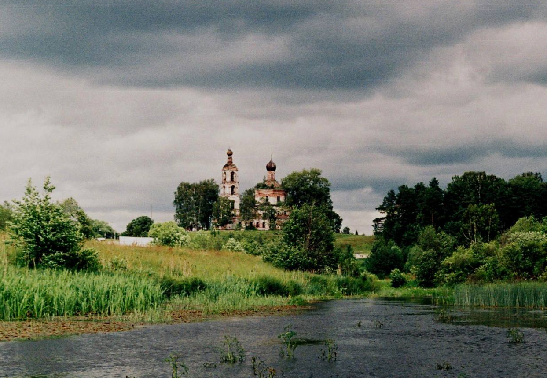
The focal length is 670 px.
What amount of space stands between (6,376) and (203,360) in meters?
4.43

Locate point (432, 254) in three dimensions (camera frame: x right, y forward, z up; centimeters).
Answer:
(1762, 7575, -731)

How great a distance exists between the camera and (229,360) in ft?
49.5

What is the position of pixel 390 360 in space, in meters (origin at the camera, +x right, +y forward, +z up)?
(2.79, 16.29, -4.11)

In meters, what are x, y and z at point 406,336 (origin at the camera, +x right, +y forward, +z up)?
(4.32, 22.12, -4.79)

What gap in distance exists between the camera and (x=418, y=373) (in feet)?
46.8

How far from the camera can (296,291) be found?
155ft

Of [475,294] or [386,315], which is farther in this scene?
[475,294]

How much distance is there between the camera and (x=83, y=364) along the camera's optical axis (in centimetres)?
1421

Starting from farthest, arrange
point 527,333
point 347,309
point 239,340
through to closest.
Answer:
1. point 347,309
2. point 527,333
3. point 239,340

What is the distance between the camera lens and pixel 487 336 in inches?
853

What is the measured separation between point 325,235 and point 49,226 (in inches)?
1640

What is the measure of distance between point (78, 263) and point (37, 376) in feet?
70.9

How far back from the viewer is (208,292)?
33.6 meters

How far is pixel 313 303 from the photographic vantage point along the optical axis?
42536mm

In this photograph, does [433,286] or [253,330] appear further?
[433,286]

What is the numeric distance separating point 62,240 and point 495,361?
74.5ft

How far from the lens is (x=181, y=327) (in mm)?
22325

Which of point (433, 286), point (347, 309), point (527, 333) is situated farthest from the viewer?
point (433, 286)

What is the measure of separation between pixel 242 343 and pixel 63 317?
829 cm

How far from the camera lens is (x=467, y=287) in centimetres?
4350

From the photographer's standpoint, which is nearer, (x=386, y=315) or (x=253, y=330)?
(x=253, y=330)

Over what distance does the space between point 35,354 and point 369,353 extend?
27.2 ft
